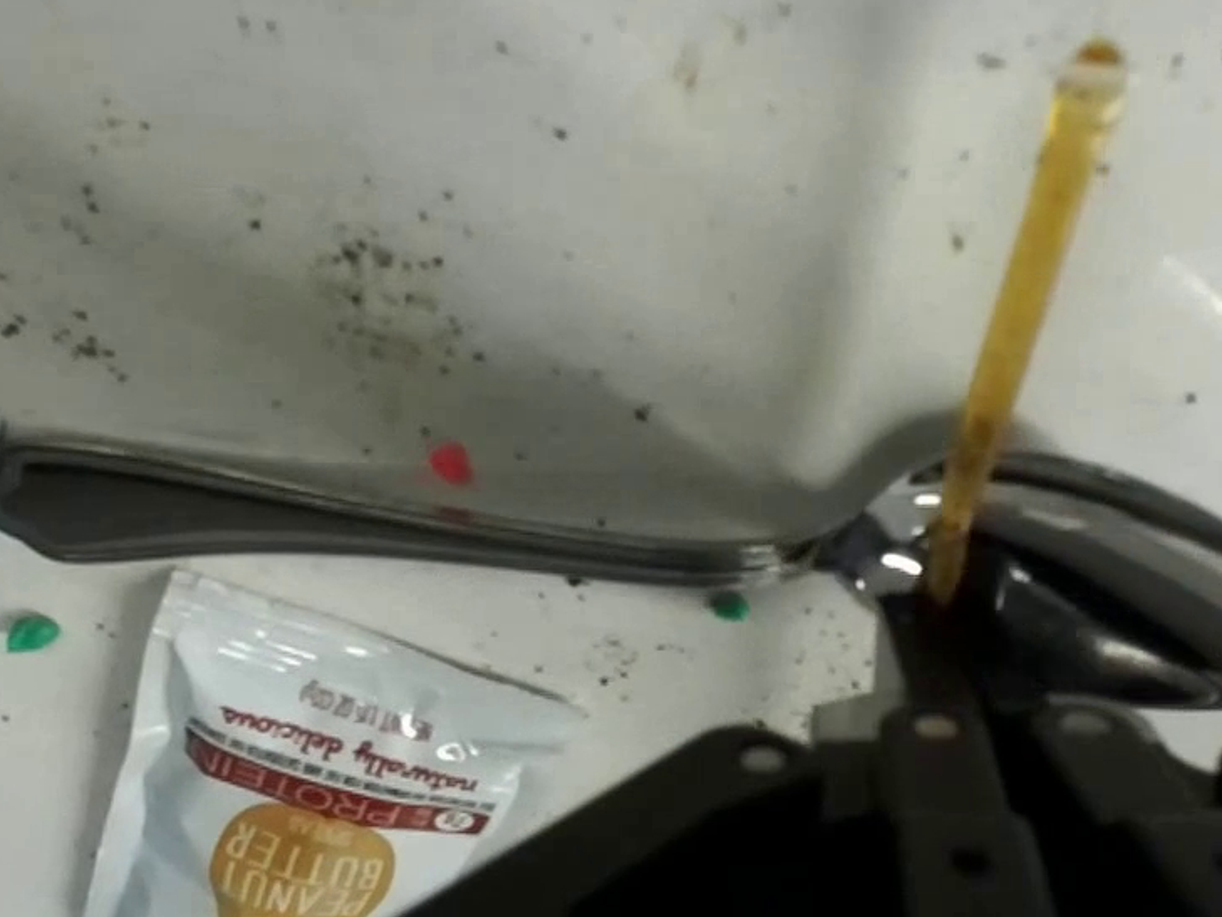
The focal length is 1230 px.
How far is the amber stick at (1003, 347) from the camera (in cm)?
15.0
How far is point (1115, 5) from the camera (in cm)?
13.9
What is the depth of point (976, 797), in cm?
10.8
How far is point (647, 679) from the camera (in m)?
0.204
